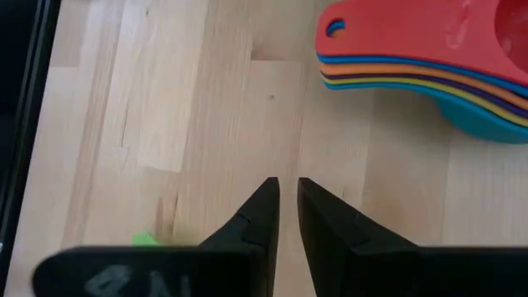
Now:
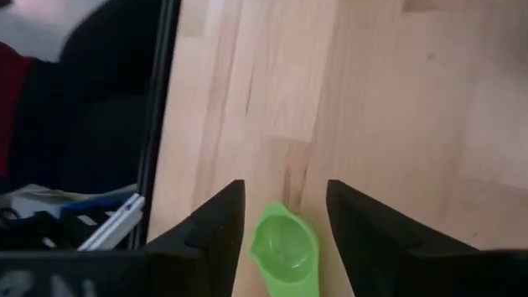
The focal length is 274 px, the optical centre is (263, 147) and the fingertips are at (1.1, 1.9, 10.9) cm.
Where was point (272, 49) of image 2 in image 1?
[146, 84]
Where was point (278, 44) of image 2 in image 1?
[151, 81]
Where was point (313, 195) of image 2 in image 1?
[183, 224]
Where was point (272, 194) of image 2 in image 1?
[147, 222]
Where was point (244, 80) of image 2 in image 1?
[119, 112]
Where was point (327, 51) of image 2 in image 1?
[193, 90]
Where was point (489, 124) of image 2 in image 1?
[313, 155]
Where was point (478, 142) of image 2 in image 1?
[306, 170]
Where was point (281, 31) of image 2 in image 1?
[153, 69]
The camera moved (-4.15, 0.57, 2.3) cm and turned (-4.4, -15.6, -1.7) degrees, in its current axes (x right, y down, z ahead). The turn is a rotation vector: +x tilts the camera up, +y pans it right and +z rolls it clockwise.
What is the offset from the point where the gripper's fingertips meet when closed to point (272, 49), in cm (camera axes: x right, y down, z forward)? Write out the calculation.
Match in image 1: (146, 84)
Lens distortion: small
Corrected for the turn = (146, 84) rotated by (4.4, 15.6, 1.7) degrees = (227, 65)
Shift in x = 227 - 272 = -45 px
Pixels from centre = 227 - 263 = -36 px
Depth = (focal length × move right - pixels from centre × move ahead) / shift = (274 × (-4.15) - (-36) × 2.3) / (-45) = (-1137.1 - (-82.8)) / (-45) = -1054.3 / (-45) = 23.4 cm
Right of the camera = (x - centre x) × depth / focal length = (272 - 263) × 23.4 / 274 = 0.8 cm
Down from the camera = (y - centre y) × depth / focal length = (49 - 147) × 23.4 / 274 = -8.4 cm
From the fingertips = (right, down, depth) - fingertips = (0.8, -8.4, 23.4) - (1.1, 1.9, 10.9) = (-0.3, -10.3, 12.5) cm
Would closing now pinch that exact spot? no
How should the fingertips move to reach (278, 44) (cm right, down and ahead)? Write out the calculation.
Match in image 1: (151, 81)
Lens distortion: small
Corrected for the turn = (151, 81) rotated by (4.4, 15.6, 1.7) degrees = (232, 61)
Shift in x = 232 - 278 = -46 px
Pixels from centre = 232 - 263 = -31 px
Depth = (focal length × move right - pixels from centre × move ahead) / shift = (274 × (-4.15) - (-31) × 2.3) / (-46) = (-1137.1 - (-71.3)) / (-46) = -1065.8 / (-46) = 23.2 cm
Right of the camera = (x - centre x) × depth / focal length = (278 - 263) × 23.2 / 274 = 1.3 cm
Down from the camera = (y - centre y) × depth / focal length = (44 - 147) × 23.2 / 274 = -8.7 cm
From the fingertips = (right, down, depth) - fingertips = (1.3, -8.7, 23.2) - (1.1, 1.9, 10.9) = (0.2, -10.6, 12.3) cm
Would closing now pinch that exact spot? no
